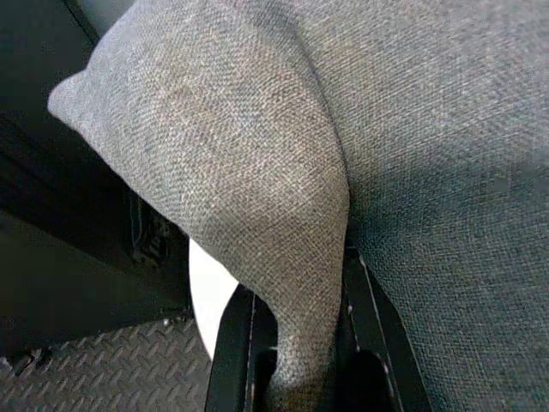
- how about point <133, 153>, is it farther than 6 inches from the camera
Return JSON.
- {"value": false}
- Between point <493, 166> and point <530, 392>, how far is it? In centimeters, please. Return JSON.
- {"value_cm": 4.8}
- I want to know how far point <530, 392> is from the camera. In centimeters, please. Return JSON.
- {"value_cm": 7.3}
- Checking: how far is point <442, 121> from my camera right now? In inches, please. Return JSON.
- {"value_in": 3.0}
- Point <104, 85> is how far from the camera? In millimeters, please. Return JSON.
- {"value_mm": 90}
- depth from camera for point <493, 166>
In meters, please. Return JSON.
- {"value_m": 0.073}
